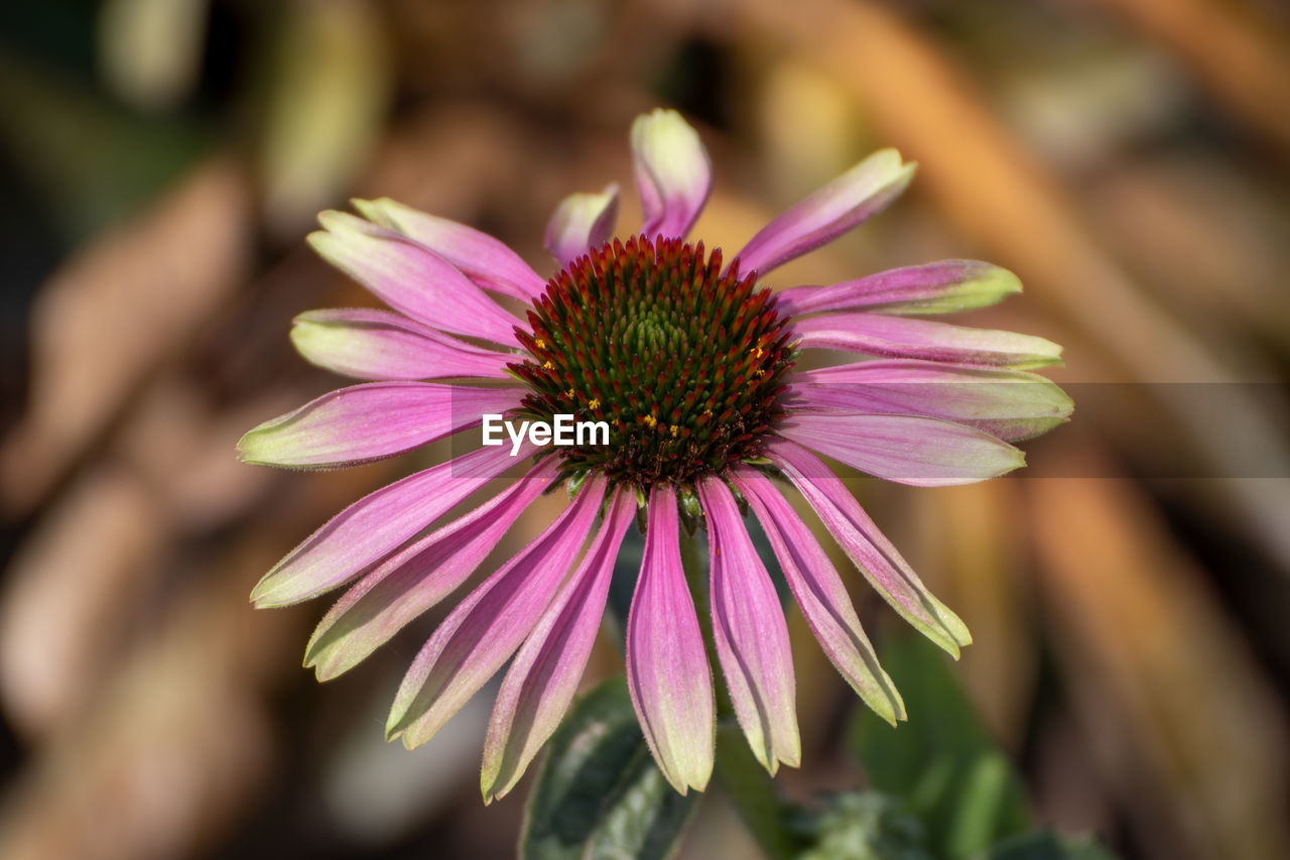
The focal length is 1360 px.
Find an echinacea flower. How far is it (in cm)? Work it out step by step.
Location: (653, 465)
Edge pixels: (253, 594), (1053, 362)
Span in pixels = sqrt((1053 - 253)^2 + (594 - 362)^2) = 833 px
True span: about 9.7 cm
Distance = focal length * true span / span in pixels = 1360 * 9.7 / 833 = 15.8 cm
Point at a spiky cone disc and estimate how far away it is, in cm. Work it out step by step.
Location: (657, 360)
Edge pixels: (517, 330), (783, 389)
Span in pixels = sqrt((783 - 517)^2 + (389 - 330)^2) = 272 px
True span: about 3.4 cm
Distance = focal length * true span / span in pixels = 1360 * 3.4 / 272 = 17.0 cm
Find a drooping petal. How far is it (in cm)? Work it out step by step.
Location: (552, 660)
Edge pixels: (485, 803), (632, 495)
Span in pixels = sqrt((632 - 485)^2 + (803 - 495)^2) = 341 px
True span: about 3.5 cm
Distance = focal length * true span / span in pixels = 1360 * 3.5 / 341 = 14.0 cm
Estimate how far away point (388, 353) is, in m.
0.166
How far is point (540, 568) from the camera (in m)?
0.150
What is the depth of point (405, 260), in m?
0.166
